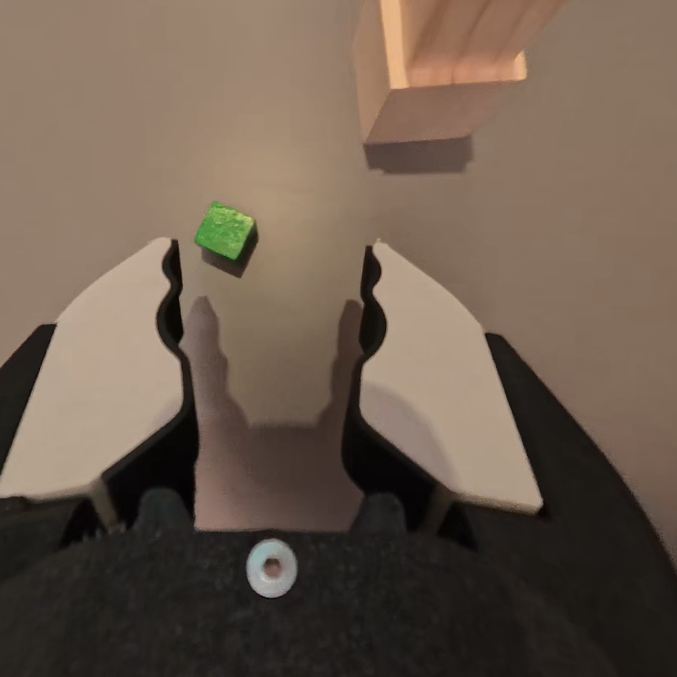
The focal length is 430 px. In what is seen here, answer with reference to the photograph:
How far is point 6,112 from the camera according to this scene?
168 mm

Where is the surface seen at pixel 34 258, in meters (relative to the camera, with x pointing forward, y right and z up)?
(0.175, -0.141, 0.038)

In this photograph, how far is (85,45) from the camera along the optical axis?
17.2 cm

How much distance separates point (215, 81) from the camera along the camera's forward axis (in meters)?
0.18

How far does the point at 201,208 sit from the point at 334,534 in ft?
0.55

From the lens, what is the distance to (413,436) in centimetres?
7.5

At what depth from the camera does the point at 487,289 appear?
20.8 cm

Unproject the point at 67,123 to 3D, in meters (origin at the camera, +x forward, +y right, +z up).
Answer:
(0.173, -0.130, 0.104)

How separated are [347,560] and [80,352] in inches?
2.36

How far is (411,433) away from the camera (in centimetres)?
7.5

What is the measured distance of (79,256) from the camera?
17.8cm

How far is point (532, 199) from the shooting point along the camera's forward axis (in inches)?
8.26

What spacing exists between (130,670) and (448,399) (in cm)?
5.9

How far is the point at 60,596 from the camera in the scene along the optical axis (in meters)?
0.05

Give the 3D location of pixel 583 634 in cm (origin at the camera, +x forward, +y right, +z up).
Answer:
(5.8, 2.6, -3.2)
